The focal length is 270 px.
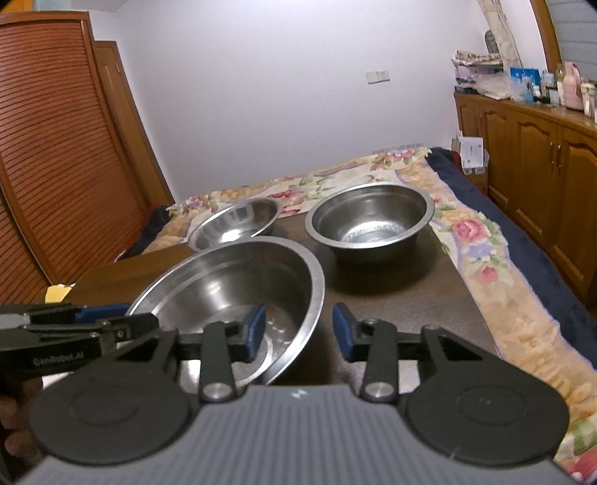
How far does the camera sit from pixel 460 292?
0.186 metres

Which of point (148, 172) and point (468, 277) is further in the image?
point (148, 172)

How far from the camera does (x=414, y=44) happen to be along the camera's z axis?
1429 mm

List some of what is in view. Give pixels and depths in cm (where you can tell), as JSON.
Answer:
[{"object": "slatted wooden wardrobe", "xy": [56, 149]}, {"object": "small shallow bowl", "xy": [235, 224], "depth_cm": 36.7}, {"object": "medium deep bowl", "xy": [369, 220], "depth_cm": 29.4}]

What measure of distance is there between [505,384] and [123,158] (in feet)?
4.907

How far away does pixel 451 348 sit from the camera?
72 millimetres

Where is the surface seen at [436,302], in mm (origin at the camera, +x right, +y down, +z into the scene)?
(103, 43, 188)

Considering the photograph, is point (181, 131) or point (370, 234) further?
point (181, 131)

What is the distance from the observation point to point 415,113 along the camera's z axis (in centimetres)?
171.5

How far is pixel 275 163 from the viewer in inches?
80.29

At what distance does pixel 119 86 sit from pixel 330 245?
93.19 inches

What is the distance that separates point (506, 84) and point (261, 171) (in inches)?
73.04

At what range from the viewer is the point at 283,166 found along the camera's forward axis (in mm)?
2047

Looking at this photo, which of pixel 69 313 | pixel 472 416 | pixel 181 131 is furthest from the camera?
pixel 181 131

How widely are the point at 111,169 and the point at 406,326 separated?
53.77 inches

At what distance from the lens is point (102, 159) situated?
0.986 meters

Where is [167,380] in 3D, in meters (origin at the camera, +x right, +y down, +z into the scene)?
(-0.032, 0.032, 0.054)

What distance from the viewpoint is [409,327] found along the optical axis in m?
0.178
